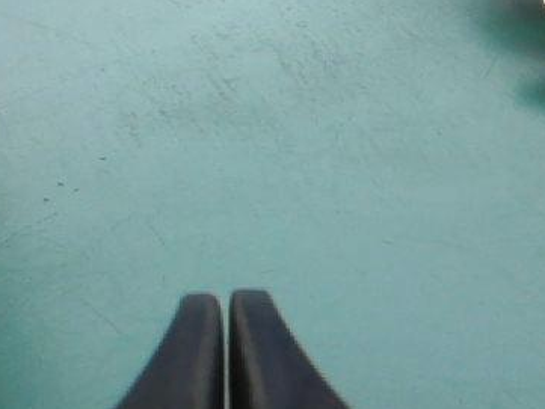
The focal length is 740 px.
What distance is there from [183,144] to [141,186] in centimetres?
4.1

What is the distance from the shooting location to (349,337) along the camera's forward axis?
1.094 ft

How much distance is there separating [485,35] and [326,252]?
9.13 inches

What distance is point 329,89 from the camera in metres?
0.467

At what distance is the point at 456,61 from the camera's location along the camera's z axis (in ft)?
1.607

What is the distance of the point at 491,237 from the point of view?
14.87 inches

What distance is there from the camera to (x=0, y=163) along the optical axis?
414 millimetres

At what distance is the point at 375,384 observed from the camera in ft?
1.041

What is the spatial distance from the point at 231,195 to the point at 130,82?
0.126 m

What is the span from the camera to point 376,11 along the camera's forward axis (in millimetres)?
536

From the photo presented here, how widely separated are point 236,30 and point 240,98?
82 mm

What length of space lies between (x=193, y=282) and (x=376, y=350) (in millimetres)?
88

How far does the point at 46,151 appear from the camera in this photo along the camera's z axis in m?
0.421

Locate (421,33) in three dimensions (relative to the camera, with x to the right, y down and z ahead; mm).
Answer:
(102, -117, 514)

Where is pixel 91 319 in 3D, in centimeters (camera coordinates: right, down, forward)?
(-8.2, 5.2, 33.7)

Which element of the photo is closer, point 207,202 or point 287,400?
point 287,400

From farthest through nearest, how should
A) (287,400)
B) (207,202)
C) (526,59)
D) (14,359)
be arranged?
(526,59) > (207,202) > (14,359) > (287,400)

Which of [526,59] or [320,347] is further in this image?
[526,59]

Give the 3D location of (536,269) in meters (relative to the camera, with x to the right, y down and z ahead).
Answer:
(0.123, 0.030, 0.364)

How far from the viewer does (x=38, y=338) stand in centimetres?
32.9

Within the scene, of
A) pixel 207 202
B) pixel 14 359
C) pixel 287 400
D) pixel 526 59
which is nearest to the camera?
pixel 287 400

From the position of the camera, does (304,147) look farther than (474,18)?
No

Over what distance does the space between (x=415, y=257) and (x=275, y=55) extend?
191 mm
